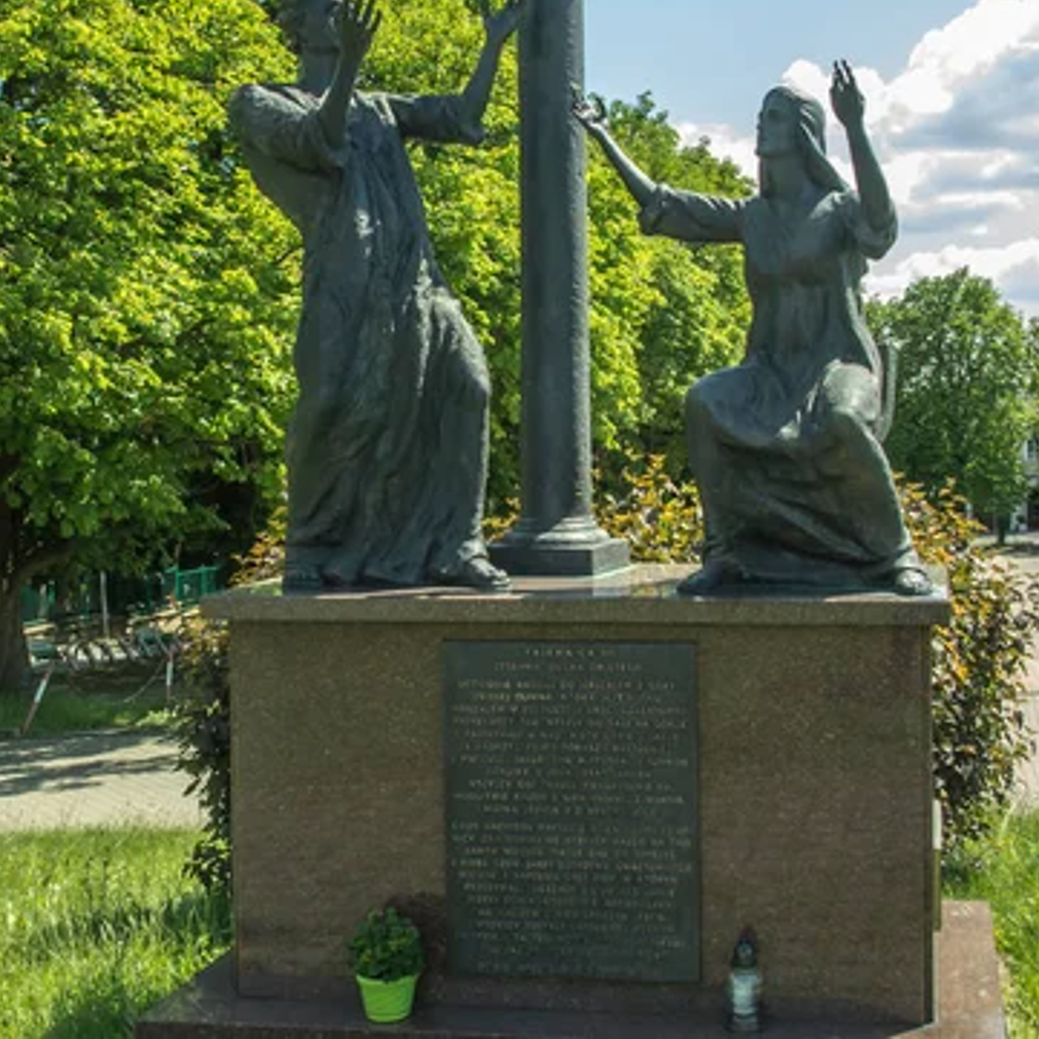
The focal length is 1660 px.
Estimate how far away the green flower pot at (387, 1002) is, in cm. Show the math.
Edge pixels: (356, 981), (418, 981)
Real span ≈ 20.3 cm
Apparent span = 418 - 356 = 62 px
Distance = focal length × real span / apparent span = 1660 × 20.3 / 62 = 543.5 cm
